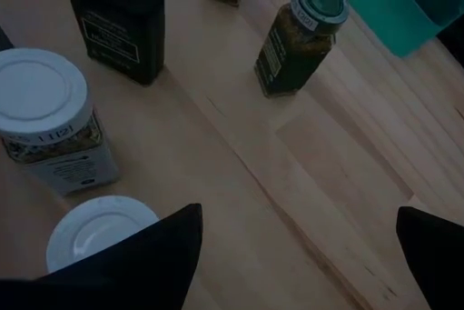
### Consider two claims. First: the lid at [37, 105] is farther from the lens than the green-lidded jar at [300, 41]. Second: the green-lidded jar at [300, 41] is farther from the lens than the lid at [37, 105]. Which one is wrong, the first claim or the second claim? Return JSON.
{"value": "the first claim"}

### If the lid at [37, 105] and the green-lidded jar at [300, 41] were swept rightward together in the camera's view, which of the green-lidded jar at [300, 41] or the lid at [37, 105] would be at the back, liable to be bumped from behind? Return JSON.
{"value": "the lid"}

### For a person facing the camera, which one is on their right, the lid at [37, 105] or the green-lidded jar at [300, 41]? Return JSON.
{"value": "the lid"}

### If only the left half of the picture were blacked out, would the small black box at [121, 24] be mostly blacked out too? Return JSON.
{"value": "yes"}

